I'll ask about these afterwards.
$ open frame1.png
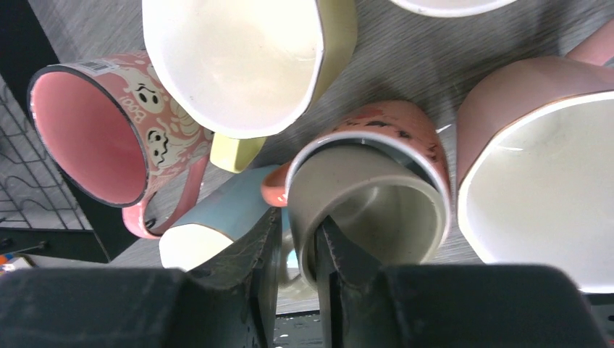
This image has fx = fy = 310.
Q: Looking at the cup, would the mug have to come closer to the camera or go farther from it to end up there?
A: closer
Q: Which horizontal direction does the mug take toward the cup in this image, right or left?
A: right
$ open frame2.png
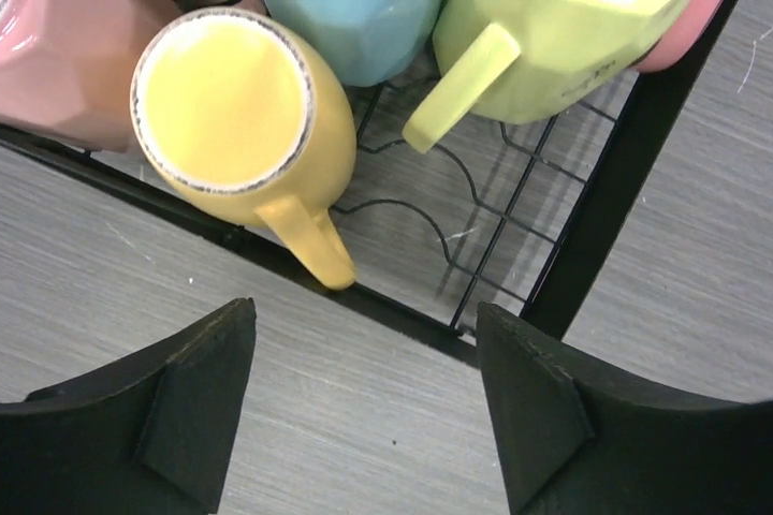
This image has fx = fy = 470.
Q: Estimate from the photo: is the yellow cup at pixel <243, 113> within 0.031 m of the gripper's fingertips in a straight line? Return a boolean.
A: false
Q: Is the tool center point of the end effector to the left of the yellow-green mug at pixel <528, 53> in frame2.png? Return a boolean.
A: true
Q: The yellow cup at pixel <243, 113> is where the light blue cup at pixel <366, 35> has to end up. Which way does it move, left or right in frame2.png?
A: left
